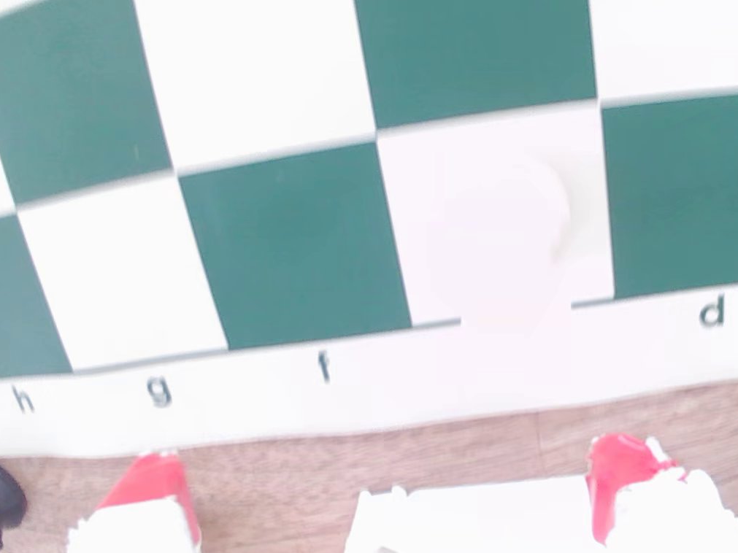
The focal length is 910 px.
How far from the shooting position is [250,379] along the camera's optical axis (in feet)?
0.573

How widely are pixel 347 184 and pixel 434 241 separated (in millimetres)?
18

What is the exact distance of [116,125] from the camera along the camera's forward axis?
0.150 meters

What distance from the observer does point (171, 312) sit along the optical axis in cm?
16.8

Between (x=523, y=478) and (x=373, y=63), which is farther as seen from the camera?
(x=523, y=478)

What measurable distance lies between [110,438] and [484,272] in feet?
0.298

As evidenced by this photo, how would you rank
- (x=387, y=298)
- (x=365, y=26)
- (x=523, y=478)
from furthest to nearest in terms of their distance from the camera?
(x=523, y=478) > (x=387, y=298) > (x=365, y=26)

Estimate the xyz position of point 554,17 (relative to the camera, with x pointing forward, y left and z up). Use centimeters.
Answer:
(13.5, -2.8, 4.1)

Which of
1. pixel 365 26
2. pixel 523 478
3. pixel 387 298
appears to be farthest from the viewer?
pixel 523 478

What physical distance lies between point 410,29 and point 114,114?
0.177 feet

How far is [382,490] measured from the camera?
18.8 cm

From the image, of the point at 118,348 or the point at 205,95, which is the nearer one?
the point at 205,95

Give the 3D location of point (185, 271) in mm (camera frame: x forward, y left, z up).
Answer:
(163, 34, 1)

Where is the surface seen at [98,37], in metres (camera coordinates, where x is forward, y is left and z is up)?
(0.143, 0.048, 0.041)

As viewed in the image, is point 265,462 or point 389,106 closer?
point 389,106

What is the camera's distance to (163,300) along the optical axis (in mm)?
167

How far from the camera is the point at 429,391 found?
0.172m

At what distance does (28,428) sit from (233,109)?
0.094m

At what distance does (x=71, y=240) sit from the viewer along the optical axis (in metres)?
0.162

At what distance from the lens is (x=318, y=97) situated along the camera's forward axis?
0.476 ft

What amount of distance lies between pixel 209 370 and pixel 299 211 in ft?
0.132

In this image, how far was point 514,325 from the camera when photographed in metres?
0.163

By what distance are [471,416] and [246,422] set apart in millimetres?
46
